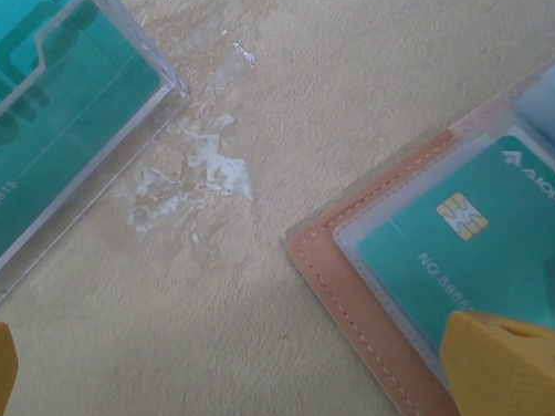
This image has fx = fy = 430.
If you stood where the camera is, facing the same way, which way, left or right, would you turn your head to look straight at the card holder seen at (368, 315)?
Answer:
Right
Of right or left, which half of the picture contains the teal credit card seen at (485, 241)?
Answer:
Right
